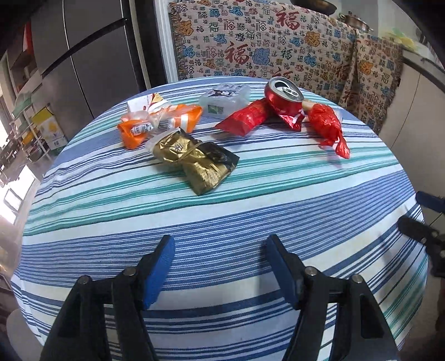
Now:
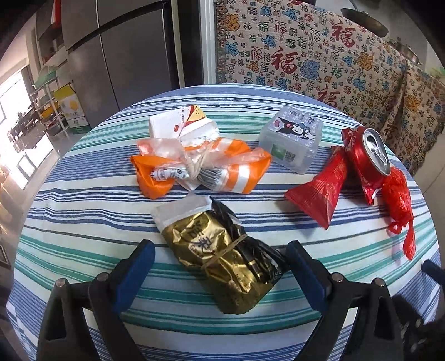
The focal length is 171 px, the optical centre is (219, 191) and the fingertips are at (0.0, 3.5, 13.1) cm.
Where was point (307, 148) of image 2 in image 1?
[230, 101]
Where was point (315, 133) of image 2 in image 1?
[239, 92]
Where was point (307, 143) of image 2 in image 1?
[230, 98]
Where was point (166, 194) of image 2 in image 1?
[140, 144]
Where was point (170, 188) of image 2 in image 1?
[142, 140]
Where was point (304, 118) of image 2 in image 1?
[233, 87]
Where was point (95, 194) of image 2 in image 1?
[93, 159]
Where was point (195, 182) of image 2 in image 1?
[158, 132]
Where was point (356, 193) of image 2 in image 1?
[282, 126]
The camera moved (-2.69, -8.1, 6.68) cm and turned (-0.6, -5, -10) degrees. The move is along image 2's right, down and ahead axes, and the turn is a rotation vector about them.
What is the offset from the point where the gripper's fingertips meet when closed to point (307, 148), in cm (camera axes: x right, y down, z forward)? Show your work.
Match in image 1: (230, 101)
Lens distortion: too large to triangulate
Depth by eye ≈ 13.9 cm
Right of the camera ≈ 8.1 cm
Down from the camera ≈ -4.0 cm
From the fingertips = (right, down, depth) − fingertips = (8.1, -4.0, 13.9) − (0.0, 3.5, 13.1) = (8.1, -7.5, 0.8) cm
Between the fingers? no
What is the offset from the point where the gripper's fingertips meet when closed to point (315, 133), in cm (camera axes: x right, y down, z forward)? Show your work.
Match in image 1: (239, 92)
Lens distortion: too large to triangulate
Depth by eye ≈ 15.4 cm
Right of the camera ≈ 10.2 cm
Down from the camera ≈ -6.3 cm
From the fingertips = (right, down, depth) − fingertips = (10.2, -6.3, 15.4) − (0.0, 3.5, 13.1) = (10.2, -9.8, 2.3) cm
Between the fingers? no
